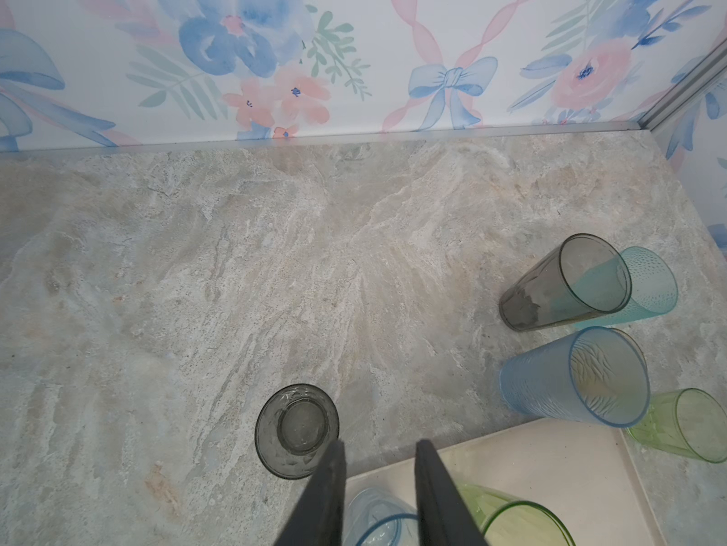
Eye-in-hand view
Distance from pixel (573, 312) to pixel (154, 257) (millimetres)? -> about 490 mm
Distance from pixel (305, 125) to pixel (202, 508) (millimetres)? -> about 481 mm
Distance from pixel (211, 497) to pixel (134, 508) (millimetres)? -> about 69 mm
